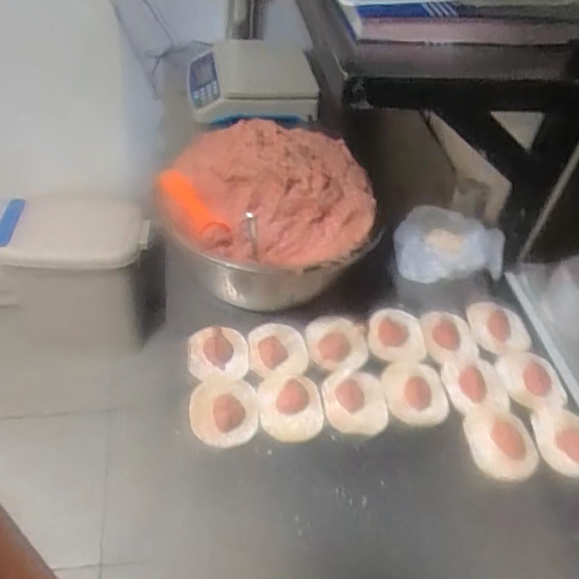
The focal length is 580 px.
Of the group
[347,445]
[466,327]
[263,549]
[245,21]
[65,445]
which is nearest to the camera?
[263,549]

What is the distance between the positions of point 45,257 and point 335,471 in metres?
1.226

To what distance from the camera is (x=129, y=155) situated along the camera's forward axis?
1.398m

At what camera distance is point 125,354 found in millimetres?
1589

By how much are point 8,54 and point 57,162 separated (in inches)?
11.49

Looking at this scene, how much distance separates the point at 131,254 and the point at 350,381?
939 mm

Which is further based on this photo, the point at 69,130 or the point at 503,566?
the point at 69,130

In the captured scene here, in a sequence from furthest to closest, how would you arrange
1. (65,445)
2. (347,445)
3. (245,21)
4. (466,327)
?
1. (65,445)
2. (245,21)
3. (466,327)
4. (347,445)

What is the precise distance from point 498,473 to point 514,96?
0.402 m

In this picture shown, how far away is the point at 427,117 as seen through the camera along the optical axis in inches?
38.56

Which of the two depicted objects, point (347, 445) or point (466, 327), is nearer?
point (347, 445)

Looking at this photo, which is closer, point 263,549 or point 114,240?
point 263,549

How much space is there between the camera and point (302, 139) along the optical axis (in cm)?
73.6

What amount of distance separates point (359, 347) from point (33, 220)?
1.177 metres

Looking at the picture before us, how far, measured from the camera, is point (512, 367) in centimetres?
71.3

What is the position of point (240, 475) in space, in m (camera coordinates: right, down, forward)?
(-0.051, 0.191, 0.596)

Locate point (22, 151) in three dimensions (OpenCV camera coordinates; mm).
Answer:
(-711, -369, 1547)

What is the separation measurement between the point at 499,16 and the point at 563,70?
94 millimetres

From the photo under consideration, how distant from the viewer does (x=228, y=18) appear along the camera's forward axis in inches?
48.74

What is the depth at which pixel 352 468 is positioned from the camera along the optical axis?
0.609 metres

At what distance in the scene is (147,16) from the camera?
3.903 feet

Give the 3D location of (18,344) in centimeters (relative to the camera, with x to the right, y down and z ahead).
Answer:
(-76.9, 15.7, 164.9)

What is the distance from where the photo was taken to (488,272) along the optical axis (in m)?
0.789
